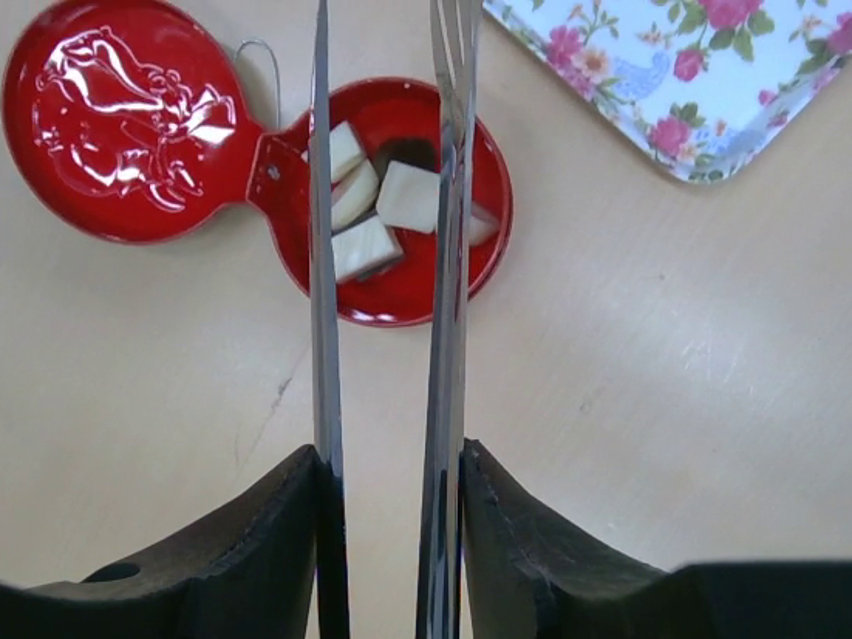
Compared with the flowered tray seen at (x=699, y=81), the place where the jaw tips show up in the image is lower.
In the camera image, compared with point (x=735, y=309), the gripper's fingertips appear lower.
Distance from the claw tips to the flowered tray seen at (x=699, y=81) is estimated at 236 mm.
